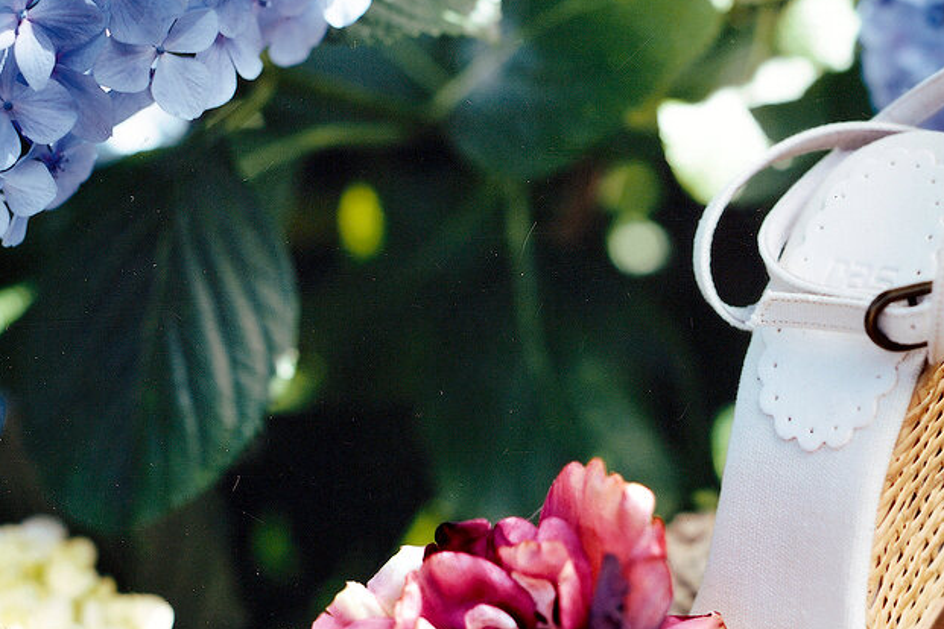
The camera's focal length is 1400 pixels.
- the green leaf at column 152, row 336 camera range: 404 mm
